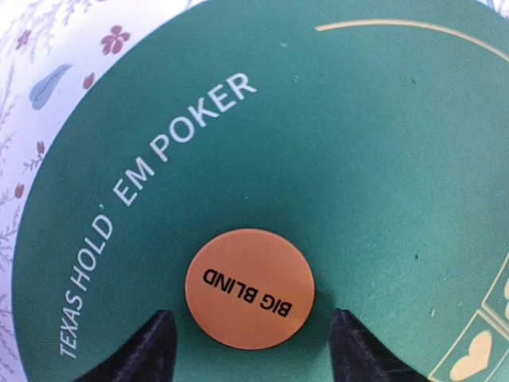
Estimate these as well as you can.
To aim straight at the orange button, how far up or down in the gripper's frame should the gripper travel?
1.4 centimetres up
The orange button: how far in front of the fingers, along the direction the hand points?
0.9 centimetres
